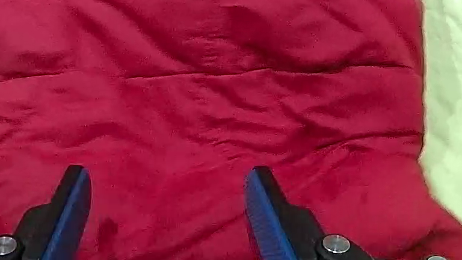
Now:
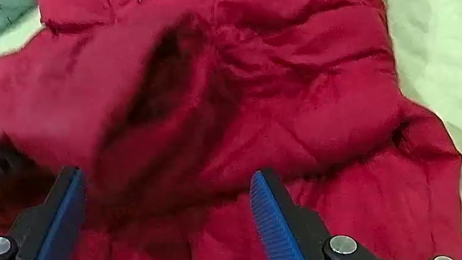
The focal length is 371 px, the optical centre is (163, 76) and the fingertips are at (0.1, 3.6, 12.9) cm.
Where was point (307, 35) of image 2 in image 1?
[335, 90]
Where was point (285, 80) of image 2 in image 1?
[291, 137]
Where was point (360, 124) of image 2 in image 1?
[381, 225]
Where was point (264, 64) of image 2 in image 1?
[268, 109]
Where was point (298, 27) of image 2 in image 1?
[327, 77]
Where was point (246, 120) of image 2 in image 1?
[233, 173]
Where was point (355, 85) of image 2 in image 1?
[382, 172]
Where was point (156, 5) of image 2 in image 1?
out of view
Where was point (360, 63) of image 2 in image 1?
[390, 143]
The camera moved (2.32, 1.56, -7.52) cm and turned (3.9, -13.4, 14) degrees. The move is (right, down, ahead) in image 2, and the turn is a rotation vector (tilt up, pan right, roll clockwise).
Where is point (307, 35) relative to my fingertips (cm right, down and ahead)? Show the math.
Same point in image 1: (335, 90)
Lens distortion: large, but it has little effect on this depth
Without the rotation = (335, 90) rotated by (-3.9, 13.4, -14) degrees = (456, 59)
Parallax in x = 456 - 307 = 149 px
Pixels from centre = 456 - 163 = 293 px
Depth = (focal length × move right - pixels from centre × move ahead) / parallax = (371 × 2.32 - 293 × (-7.52)) / 149 = (860.72 - (-2203.36)) / 149 = 3064.08 / 149 = 20.6 cm
Right of the camera ≈ 8.4 cm
Down from the camera ≈ -2.4 cm
Offset = (right, down, depth) - fingertips = (8.4, -2.4, 20.6) - (0.1, 3.6, 12.9) = (8.3, -6.0, 7.7) cm
Between the fingers? no
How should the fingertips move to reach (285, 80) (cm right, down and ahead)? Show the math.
Same point in image 1: (291, 137)
Lens distortion: small
Without the rotation = (291, 137) rotated by (-3.9, 13.4, -14) degrees = (417, 123)
Parallax in x = 417 - 285 = 132 px
Pixels from centre = 417 - 163 = 254 px
Depth = (focal length × move right - pixels from centre × move ahead) / parallax = (371 × 2.32 - 254 × (-7.52)) / 132 = (860.72 - (-1910.08)) / 132 = 2770.8 / 132 = 21.0 cm
Right of the camera ≈ 7.2 cm
Down from the camera ≈ 0.2 cm
Offset = (right, down, depth) - fingertips = (7.2, 0.2, 21.0) - (0.1, 3.6, 12.9) = (7.1, -3.4, 8.1) cm
Between the fingers? no
